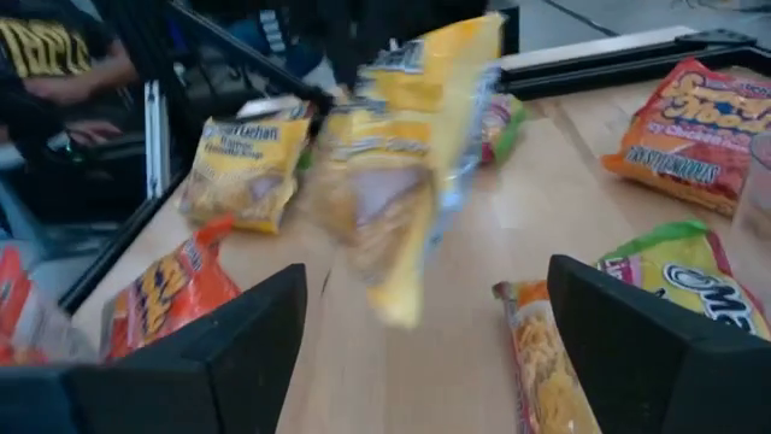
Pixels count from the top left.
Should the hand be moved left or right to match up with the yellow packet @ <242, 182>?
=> left
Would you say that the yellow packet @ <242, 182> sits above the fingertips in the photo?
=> yes
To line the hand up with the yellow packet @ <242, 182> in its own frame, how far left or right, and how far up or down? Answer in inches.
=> 5.8 to the left; 1.8 down
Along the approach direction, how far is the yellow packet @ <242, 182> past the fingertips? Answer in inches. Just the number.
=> 10.4
